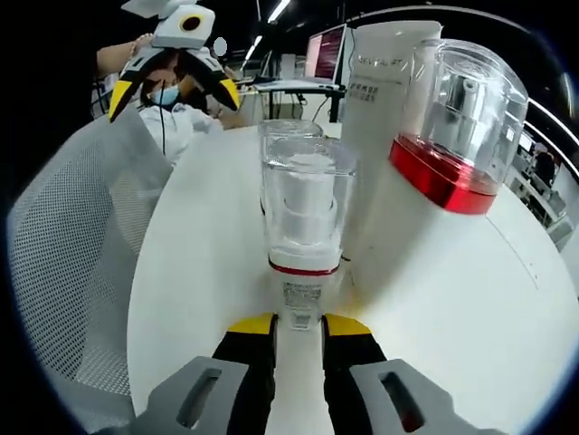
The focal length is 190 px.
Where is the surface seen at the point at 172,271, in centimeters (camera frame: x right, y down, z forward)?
(-12.6, 4.4, 15.2)

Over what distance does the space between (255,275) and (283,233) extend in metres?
0.111

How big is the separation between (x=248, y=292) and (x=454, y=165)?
157 mm

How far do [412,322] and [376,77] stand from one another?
0.583 ft

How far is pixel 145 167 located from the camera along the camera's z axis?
25.3 cm

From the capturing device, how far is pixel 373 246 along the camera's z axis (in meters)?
0.079

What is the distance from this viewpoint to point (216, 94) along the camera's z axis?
18.5 centimetres

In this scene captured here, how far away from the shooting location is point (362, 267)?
0.089m

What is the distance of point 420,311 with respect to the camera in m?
0.136

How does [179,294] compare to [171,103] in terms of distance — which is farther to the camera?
[171,103]

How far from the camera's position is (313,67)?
0.593 m

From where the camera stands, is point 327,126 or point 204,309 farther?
point 327,126

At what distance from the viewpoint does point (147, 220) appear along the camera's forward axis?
226mm

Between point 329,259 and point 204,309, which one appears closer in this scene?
point 329,259

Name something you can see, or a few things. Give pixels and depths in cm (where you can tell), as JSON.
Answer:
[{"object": "mesh chair", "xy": [69, 263]}, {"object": "clear-capped bottle", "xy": [304, 236]}, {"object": "tall white tube", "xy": [384, 135], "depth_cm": 7.5}]

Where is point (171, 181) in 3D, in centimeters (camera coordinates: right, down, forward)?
(-22.8, -7.8, 27.3)

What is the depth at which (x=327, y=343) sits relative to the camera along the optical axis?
2.88 inches

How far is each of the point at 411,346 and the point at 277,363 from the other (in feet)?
0.349
